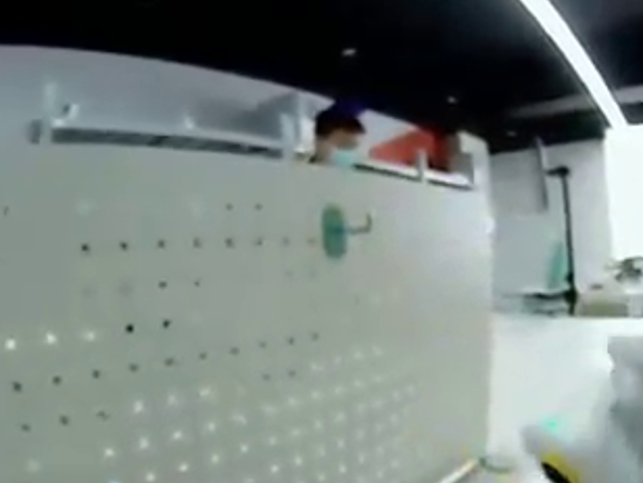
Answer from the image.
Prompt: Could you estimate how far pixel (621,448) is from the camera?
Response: Maybe 135 millimeters.

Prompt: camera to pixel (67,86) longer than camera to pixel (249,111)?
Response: Nope

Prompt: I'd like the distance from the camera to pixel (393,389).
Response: It's 420 millimeters away.

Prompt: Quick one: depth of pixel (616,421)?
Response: 139 millimeters, roughly.

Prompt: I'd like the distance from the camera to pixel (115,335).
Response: Close to 249 millimeters.

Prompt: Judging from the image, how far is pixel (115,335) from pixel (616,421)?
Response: roughly 271 millimeters

